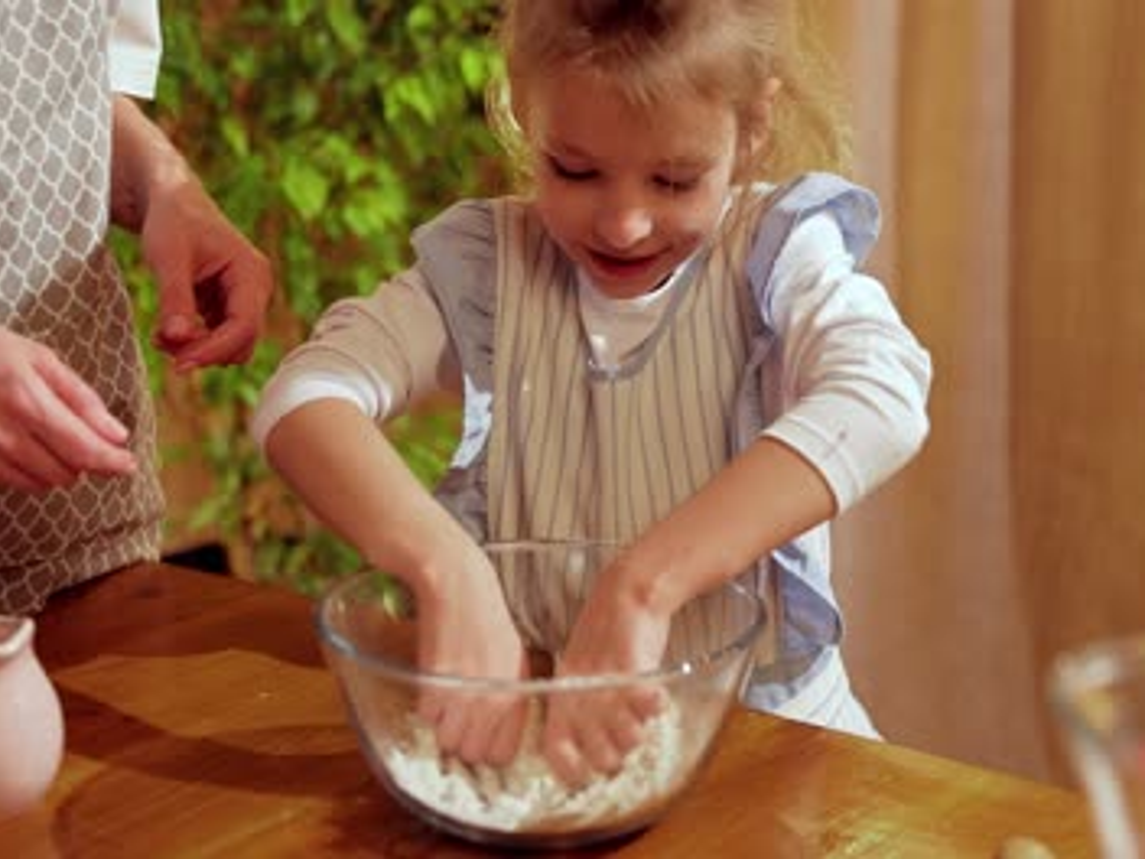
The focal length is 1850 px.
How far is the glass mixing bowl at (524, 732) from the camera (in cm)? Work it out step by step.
Edges: (317, 617), (766, 617)
Actual size ≈ 23.9 cm
Size in pixels = 766 - 317 = 449 px
Distance from the camera = focal length · actual size / size in pixels = 1850 · 23.9 / 449 = 98.5 cm
